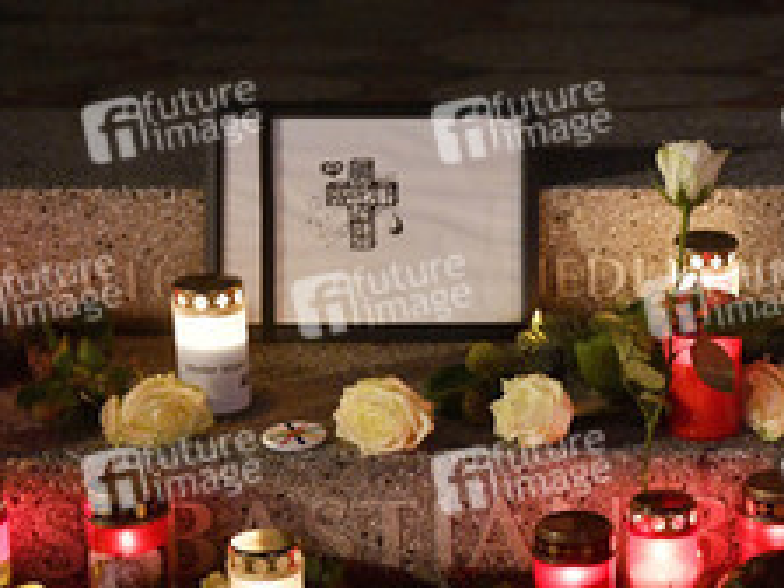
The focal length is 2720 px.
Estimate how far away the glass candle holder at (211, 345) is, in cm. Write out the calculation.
Edges: (206, 273), (217, 416)
Real size ≈ 11.8 cm
Apparent size = sqrt((217 - 206)^2 + (416 - 273)^2) = 143 px
Depth = focal length * real size / apparent size = 2720 * 11.8 / 143 = 224.4 cm
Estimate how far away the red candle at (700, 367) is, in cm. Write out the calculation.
Edges: (703, 295), (705, 441)
Real size ≈ 12.8 cm
Apparent size = sqrt((705 - 703)^2 + (441 - 295)^2) = 146 px
Depth = focal length * real size / apparent size = 2720 * 12.8 / 146 = 238.5 cm
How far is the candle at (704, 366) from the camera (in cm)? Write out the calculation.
Edges: (705, 295), (704, 441)
Real size ≈ 12.9 cm
Apparent size = sqrt((705 - 704)^2 + (441 - 295)^2) = 146 px
Depth = focal length * real size / apparent size = 2720 * 12.9 / 146 = 240.3 cm
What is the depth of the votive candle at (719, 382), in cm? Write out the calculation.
Edges: (703, 295), (705, 441)
Real size ≈ 12.8 cm
Apparent size = sqrt((705 - 703)^2 + (441 - 295)^2) = 146 px
Depth = focal length * real size / apparent size = 2720 * 12.8 / 146 = 238.5 cm
